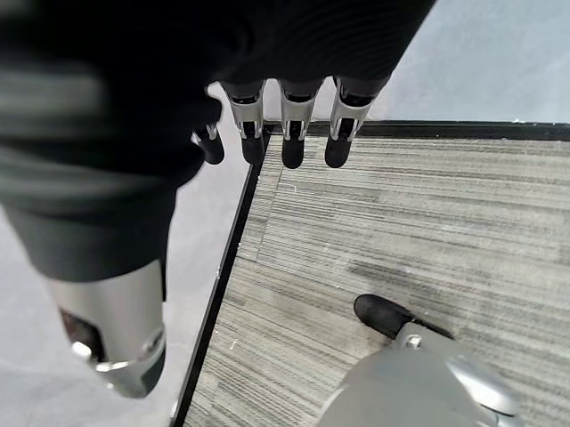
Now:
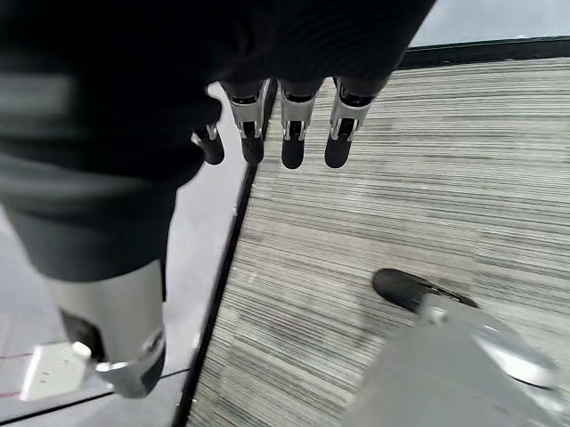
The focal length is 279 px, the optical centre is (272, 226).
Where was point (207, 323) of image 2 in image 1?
[190, 382]
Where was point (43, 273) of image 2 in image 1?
on the gripper
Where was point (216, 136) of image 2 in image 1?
on the gripper
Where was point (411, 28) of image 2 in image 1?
on the gripper
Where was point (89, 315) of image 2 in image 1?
on the gripper
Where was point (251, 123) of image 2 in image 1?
on the gripper
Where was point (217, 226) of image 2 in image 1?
[202, 286]
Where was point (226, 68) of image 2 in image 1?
on the gripper
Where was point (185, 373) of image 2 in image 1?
out of view
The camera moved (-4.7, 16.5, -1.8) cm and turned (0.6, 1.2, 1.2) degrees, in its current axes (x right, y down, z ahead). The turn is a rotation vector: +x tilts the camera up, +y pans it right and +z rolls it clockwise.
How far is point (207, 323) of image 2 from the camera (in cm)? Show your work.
In image 1: (190, 382)
Lens distortion: small
Without the rotation = (190, 382) rotated by (-0.6, -1.2, -1.2) degrees = (186, 389)
Shift in y = 389 - 323 = 66 px
Pixels from centre = 389 - 226 = 163 px
Depth = (focal length × move down - pixels from centre × move ahead) / shift = (279 × 16.5 - 163 × (-1.8)) / 66 = (4603.5 - (-293.4)) / 66 = 4896.9 / 66 = 74.2 cm
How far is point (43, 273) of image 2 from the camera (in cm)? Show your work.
In image 1: it moves with the camera, so can't triangulate
Depth by eye ≈ 6.2 cm
